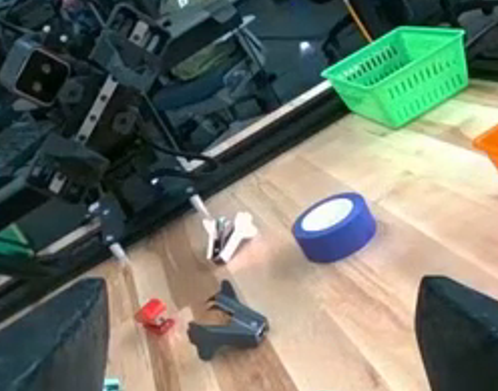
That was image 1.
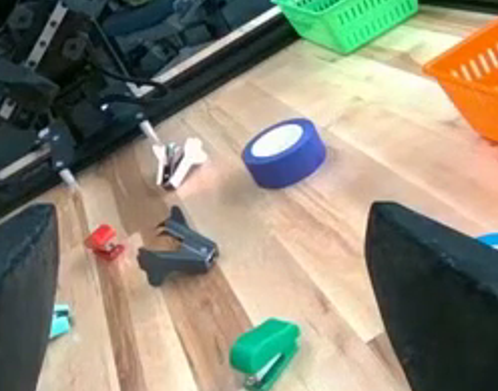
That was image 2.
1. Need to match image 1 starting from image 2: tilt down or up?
Up
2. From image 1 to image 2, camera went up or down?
Down
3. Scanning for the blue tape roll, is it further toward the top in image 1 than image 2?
No
